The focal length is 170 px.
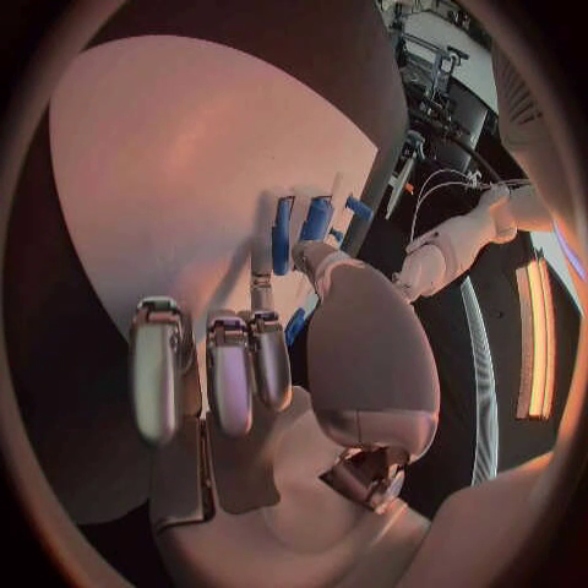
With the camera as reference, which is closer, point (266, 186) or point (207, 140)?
point (207, 140)

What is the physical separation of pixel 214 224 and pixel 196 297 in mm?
46

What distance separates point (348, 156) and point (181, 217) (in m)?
0.198

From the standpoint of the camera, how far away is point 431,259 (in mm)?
302

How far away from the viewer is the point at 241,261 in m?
0.134

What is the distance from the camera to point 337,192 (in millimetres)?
196

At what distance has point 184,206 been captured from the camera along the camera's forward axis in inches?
2.83

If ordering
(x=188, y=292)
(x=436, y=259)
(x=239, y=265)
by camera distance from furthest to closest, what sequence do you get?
1. (x=436, y=259)
2. (x=239, y=265)
3. (x=188, y=292)

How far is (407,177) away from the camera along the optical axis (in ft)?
3.596

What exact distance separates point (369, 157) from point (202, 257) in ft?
0.954

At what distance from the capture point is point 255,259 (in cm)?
14.4

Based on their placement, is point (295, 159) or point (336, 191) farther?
point (336, 191)

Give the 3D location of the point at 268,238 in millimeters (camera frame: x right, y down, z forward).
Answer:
(-19, -40, 143)

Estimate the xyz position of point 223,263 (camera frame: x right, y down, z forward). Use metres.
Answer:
(-0.051, -0.018, 0.118)

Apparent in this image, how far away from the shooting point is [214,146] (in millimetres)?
67

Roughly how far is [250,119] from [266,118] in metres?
0.012

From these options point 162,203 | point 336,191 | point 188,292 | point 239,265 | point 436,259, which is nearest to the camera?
point 162,203

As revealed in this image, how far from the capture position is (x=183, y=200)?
0.070 meters

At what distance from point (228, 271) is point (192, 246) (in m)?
0.040

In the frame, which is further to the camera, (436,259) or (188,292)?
(436,259)

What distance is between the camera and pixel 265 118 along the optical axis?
78 mm

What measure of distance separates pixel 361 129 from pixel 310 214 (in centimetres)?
14.6

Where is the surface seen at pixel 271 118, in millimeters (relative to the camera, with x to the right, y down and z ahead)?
(-12, -88, 81)
